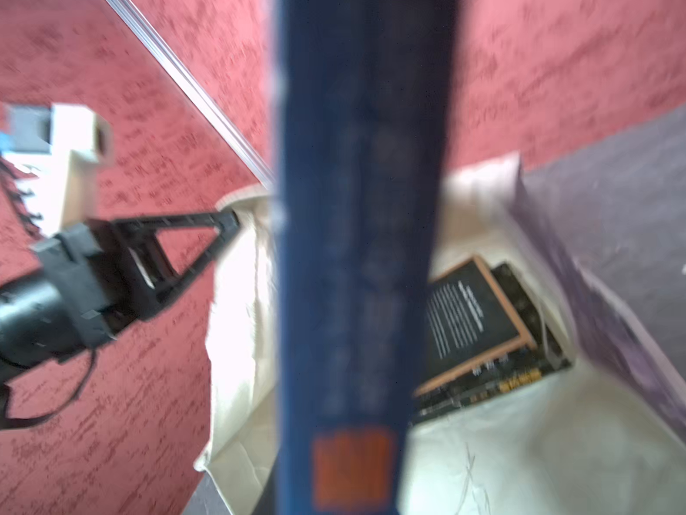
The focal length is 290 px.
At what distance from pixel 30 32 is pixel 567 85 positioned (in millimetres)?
1009

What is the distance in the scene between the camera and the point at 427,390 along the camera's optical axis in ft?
1.125

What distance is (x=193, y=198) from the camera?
0.703 m

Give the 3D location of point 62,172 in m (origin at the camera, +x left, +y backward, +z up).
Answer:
(0.175, -0.166, 0.050)

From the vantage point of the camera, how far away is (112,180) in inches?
23.08

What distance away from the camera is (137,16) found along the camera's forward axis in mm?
670

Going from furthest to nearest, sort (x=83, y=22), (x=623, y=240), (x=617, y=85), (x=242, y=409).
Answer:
(x=83, y=22) > (x=617, y=85) > (x=623, y=240) > (x=242, y=409)

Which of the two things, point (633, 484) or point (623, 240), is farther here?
point (623, 240)

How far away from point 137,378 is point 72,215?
504 millimetres

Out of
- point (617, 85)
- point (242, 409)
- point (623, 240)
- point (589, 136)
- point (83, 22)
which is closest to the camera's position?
point (242, 409)

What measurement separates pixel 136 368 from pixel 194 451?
0.612m

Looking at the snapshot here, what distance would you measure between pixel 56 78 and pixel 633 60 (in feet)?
3.320

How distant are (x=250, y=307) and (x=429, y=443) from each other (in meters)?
0.238

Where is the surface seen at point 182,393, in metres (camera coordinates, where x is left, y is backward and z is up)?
(0.340, -0.593, -0.267)

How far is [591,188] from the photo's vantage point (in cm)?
43.3

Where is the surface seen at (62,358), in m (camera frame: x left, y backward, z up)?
(0.184, -0.177, -0.061)

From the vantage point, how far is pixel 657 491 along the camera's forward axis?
0.210m

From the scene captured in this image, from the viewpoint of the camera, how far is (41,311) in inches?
6.19

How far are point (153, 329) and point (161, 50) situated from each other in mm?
651

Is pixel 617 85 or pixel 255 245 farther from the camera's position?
pixel 617 85

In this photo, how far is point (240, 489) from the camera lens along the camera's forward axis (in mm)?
203

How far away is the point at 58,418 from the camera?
0.458m

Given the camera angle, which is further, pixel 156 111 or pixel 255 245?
pixel 156 111
